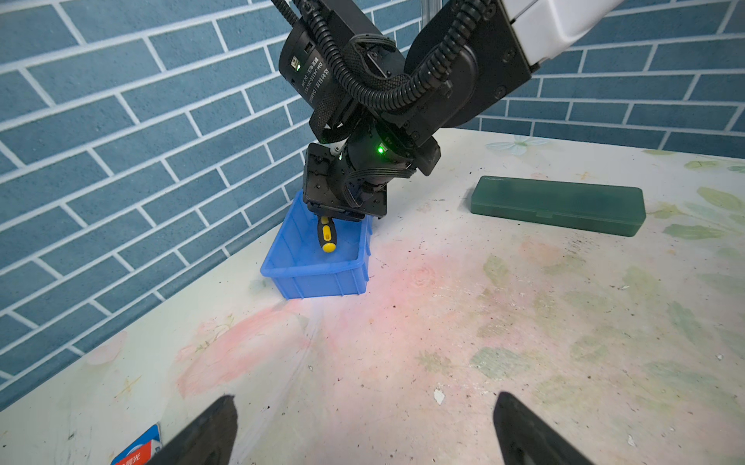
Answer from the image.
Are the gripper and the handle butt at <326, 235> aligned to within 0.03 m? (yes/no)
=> No.
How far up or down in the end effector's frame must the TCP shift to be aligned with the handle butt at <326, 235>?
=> Down by 5.6 cm.
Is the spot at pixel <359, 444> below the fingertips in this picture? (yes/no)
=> Yes.
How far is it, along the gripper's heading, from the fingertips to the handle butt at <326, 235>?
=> 23.8 cm.
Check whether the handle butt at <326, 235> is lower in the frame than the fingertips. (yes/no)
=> No.
